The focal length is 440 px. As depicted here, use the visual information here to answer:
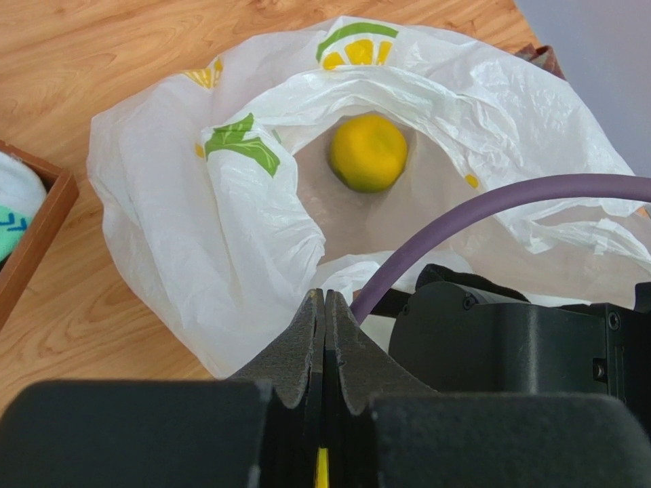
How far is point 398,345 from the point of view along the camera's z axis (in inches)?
7.15

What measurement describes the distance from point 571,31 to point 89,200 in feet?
2.202

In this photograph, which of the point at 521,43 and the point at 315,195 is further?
the point at 521,43

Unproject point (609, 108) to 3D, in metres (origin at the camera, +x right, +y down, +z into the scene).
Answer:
(0.426, -0.203, 0.655)

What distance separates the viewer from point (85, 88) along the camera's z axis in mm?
370

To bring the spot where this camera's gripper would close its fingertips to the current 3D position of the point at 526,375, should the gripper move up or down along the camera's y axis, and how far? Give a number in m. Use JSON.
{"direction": "down", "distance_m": 0.019}

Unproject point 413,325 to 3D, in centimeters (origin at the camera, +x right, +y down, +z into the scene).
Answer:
(3.6, 3.3, 17.7)

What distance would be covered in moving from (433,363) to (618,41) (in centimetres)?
65.9

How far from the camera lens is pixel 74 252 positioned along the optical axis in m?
0.341

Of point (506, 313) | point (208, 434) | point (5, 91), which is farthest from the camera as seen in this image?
point (5, 91)

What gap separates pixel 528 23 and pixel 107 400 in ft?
2.497

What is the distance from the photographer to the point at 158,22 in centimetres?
40.8

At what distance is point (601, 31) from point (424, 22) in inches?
10.65

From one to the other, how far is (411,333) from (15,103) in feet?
1.178

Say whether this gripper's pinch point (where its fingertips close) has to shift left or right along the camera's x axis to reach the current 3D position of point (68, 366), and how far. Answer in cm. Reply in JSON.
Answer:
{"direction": "left", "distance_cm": 19.0}

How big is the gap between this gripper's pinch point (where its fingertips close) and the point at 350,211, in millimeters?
289

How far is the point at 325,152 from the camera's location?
0.434 metres

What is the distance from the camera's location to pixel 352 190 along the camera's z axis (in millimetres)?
432

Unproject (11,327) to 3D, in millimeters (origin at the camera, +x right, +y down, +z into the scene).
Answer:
(-226, 60, 315)

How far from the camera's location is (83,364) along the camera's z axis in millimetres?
327

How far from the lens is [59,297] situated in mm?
330

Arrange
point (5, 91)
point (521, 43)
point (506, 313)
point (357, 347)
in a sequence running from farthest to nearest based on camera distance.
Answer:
point (521, 43) > point (5, 91) > point (506, 313) > point (357, 347)

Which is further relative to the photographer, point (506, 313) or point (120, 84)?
point (120, 84)

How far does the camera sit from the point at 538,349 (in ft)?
0.442

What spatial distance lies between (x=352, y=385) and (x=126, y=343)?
31.4 centimetres

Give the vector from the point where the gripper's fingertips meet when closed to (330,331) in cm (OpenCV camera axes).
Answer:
(0.1, 0.1, -3.9)

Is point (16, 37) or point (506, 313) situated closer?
point (506, 313)
